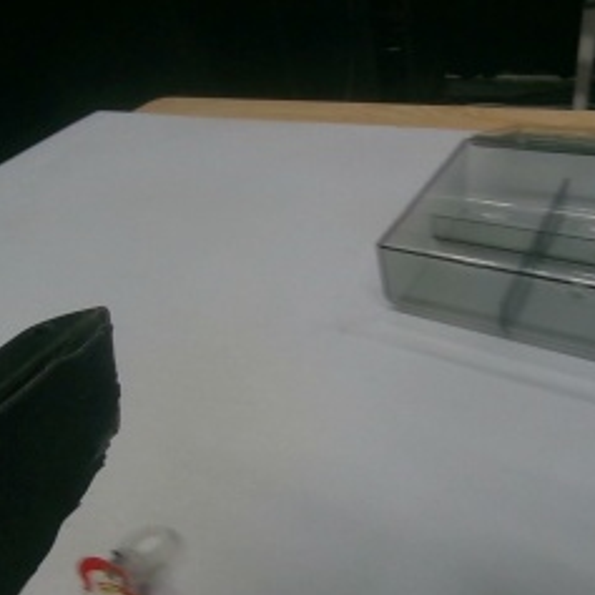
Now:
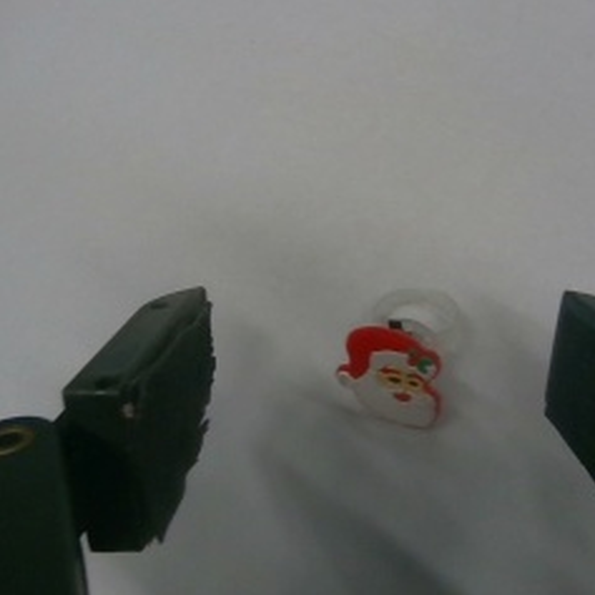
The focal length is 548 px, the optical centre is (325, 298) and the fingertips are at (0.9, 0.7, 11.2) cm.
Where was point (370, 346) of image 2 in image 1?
[87, 568]
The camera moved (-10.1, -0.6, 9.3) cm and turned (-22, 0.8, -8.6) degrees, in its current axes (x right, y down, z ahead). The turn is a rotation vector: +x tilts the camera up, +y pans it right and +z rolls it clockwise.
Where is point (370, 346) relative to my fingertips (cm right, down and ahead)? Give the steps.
Match in image 1: (87, 568)
Lens distortion: small
Corrected for the turn = (87, 568) rotated by (22, -0.8, 8.6) degrees = (80, 306)
Parallax in x = 80 - 370 = -290 px
Pixels from centre = 80 - 325 = -245 px
Depth = (focal length × move right - pixels from centre × move ahead) / parallax = (548 × (-10.1) - (-245) × 9.3) / (-290) = (-5534.8 - (-2278.5)) / (-290) = -3256.3 / (-290) = 11.2 cm
Right of the camera = (x - centre x) × depth / focal length = (370 - 325) × 11.2 / 548 = 0.9 cm
Down from the camera = (y - centre y) × depth / focal length = (346 - 298) × 11.2 / 548 = 1.0 cm
Offset = (right, down, depth) - fingertips = (0.9, 1.0, 11.2) - (0.9, 0.7, 11.2) = (0.0, 0.3, 0.0) cm
If I closed now, would that point be between the fingertips? yes
